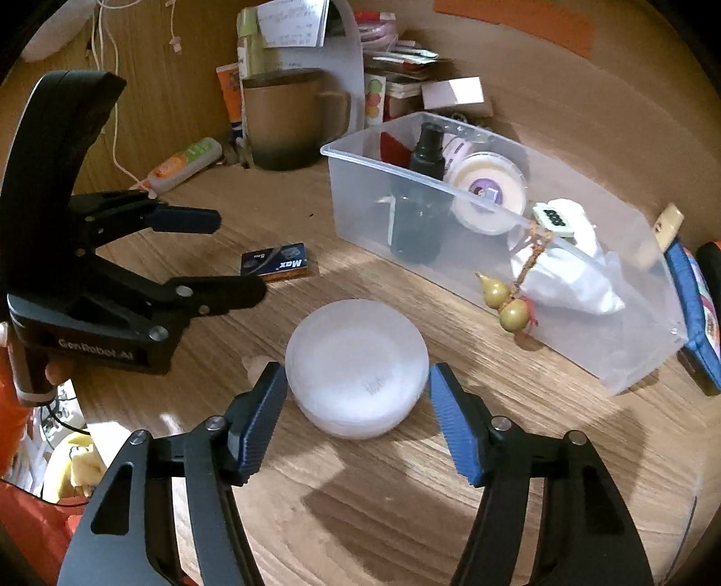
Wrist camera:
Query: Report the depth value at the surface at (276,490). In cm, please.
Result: 10.5 centimetres
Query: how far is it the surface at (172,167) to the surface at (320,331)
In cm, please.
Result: 31.8 centimetres
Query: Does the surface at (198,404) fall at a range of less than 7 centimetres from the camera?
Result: No
